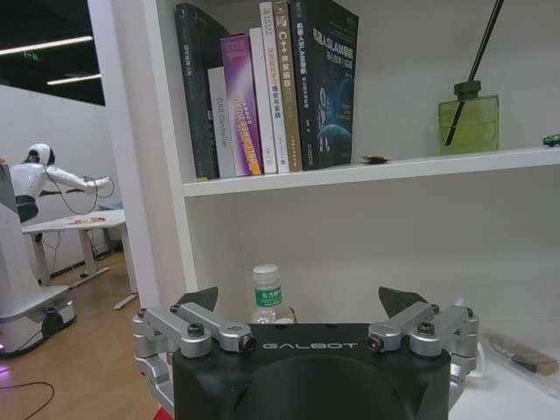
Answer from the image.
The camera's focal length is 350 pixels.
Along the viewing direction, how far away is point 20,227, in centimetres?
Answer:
232.3 cm
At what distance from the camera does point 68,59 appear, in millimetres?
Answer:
4901 mm
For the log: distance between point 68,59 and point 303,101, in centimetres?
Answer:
576.5 cm
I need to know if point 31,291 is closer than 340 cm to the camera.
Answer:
yes
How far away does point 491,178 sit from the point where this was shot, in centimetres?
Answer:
62.5 cm
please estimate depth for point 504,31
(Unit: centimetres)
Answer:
58.2 cm
